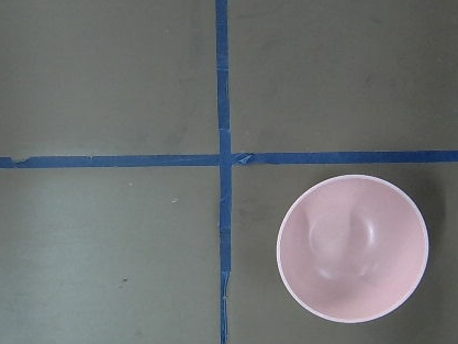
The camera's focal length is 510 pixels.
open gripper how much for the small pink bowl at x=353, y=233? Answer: 0.117 metres.
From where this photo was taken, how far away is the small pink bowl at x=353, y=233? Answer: 0.448 metres.
